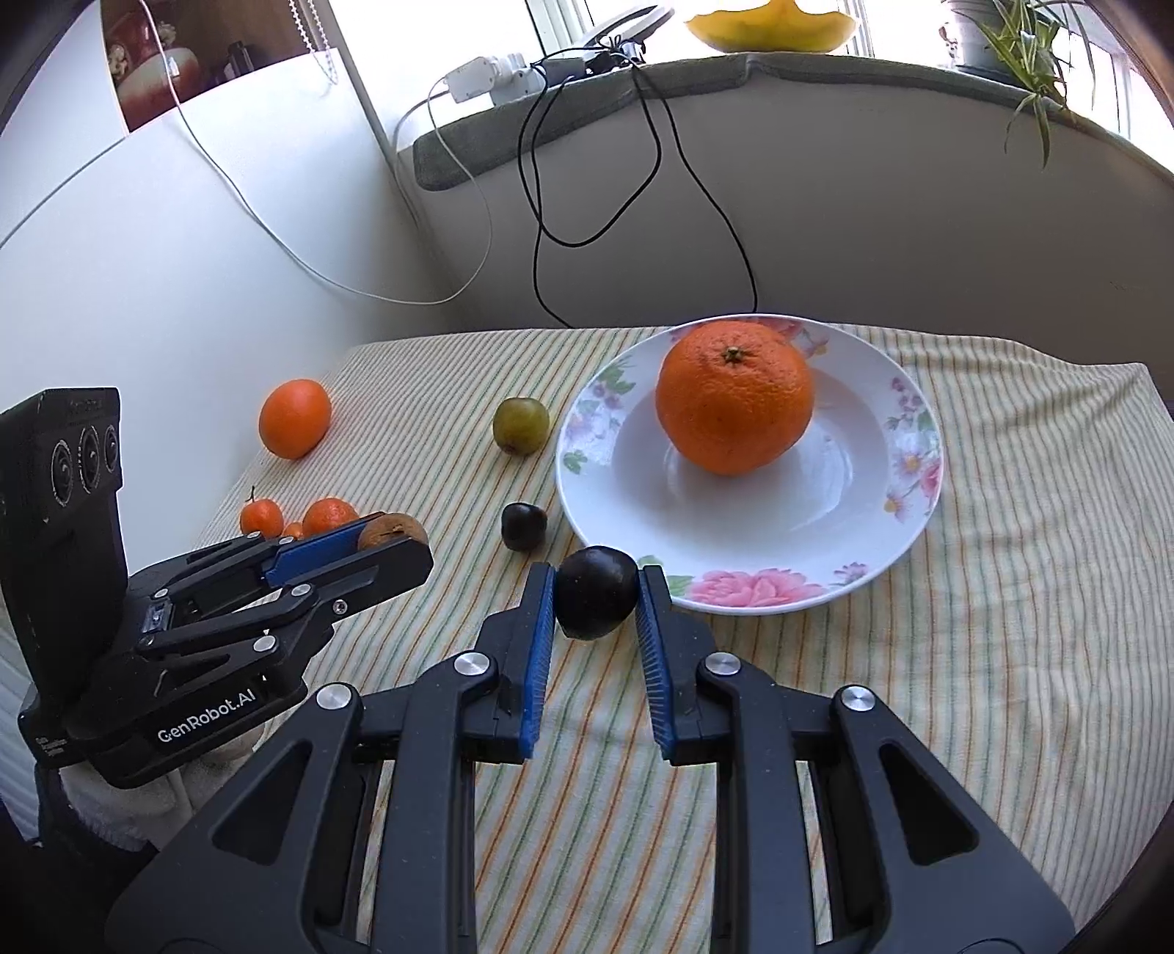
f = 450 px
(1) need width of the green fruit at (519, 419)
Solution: 0.032 m.
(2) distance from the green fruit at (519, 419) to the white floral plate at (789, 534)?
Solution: 0.153 m.
